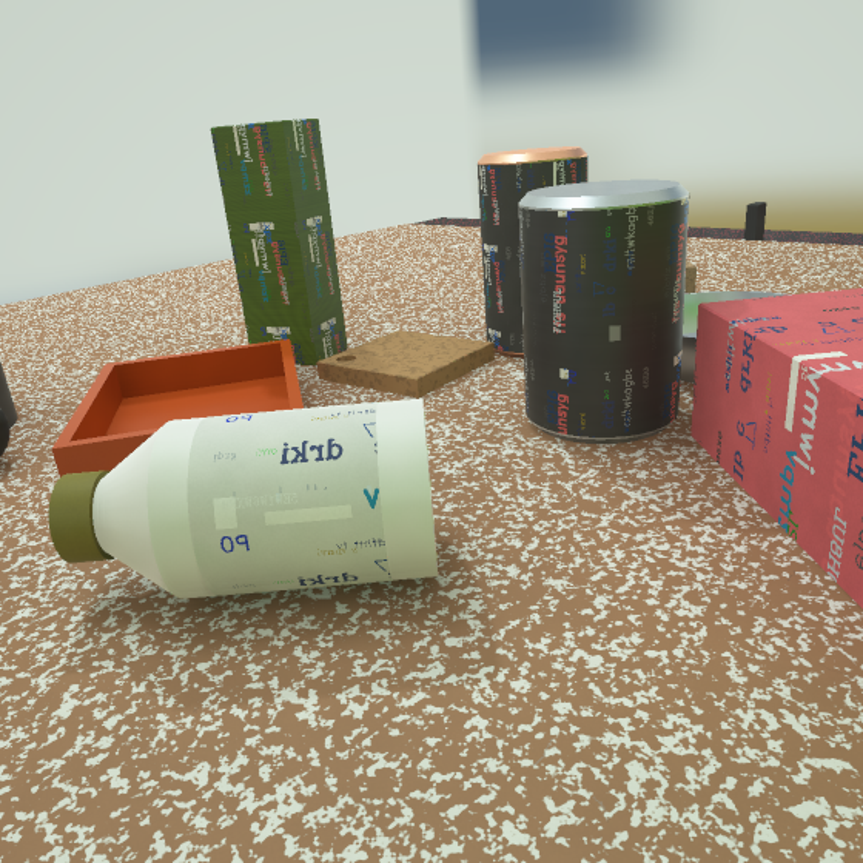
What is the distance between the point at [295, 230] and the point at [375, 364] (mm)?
about 99 mm
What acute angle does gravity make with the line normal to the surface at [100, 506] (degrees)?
about 60°
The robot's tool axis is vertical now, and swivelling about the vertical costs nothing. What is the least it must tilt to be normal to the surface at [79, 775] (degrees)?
about 0°
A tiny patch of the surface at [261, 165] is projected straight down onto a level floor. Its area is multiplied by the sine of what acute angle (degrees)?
about 0°
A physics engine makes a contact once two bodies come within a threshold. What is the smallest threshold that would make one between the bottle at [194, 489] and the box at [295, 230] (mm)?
about 221 mm
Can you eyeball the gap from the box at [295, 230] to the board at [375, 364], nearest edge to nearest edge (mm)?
about 21 mm
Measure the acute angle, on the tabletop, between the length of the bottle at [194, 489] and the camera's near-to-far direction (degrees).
about 90°
